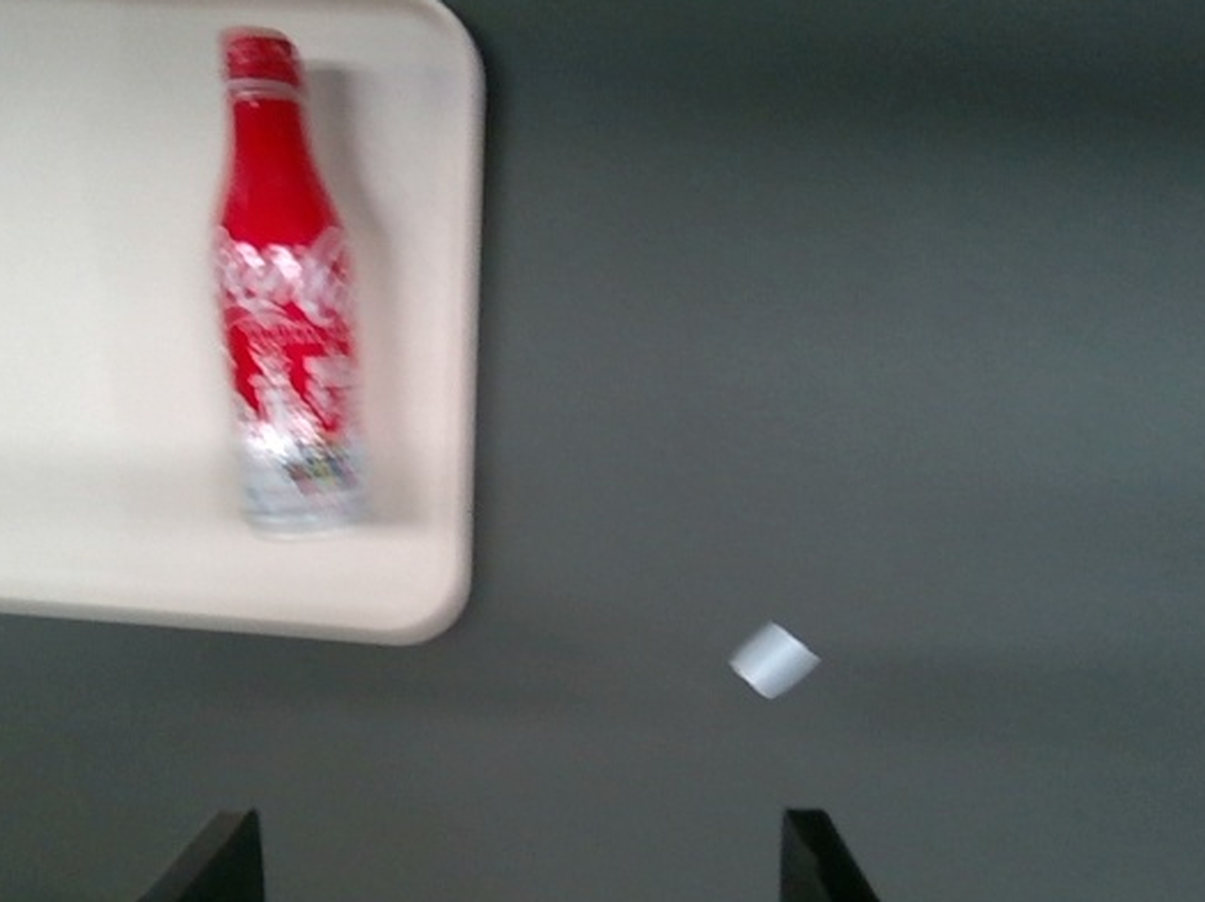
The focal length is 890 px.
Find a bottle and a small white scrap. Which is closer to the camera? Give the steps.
Bottle: at (289, 280), depth: about 32.1 cm
Small white scrap: at (773, 660), depth: about 39.4 cm
Compare the depths: 32.1 < 39.4
Closer to the camera: bottle
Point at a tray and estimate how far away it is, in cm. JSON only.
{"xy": [30, 431], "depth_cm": 39.2}
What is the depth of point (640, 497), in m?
0.382
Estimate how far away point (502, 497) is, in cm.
38.6
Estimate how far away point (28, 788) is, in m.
0.433
